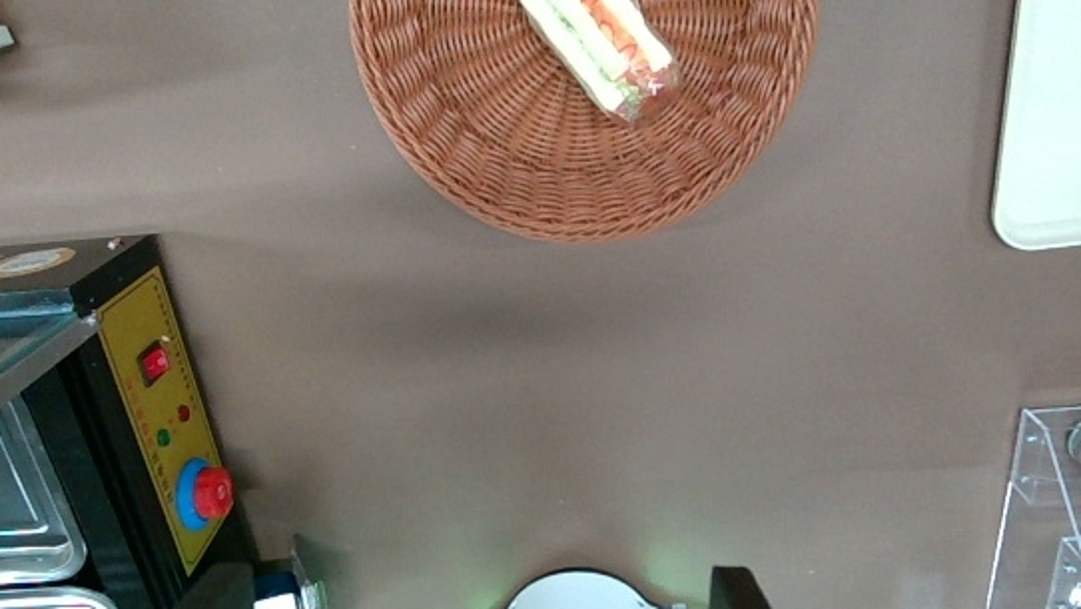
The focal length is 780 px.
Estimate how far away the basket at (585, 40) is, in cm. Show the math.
Real span ≈ 29.0 cm
Edge pixels: (354, 40), (812, 40)
Span in pixels = 812 - 354 = 458 px
Distance = focal length * real span / span in pixels = 780 * 29.0 / 458 = 49.4 cm
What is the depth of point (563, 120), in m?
0.551
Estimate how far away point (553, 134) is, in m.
0.555
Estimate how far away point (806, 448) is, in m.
0.677
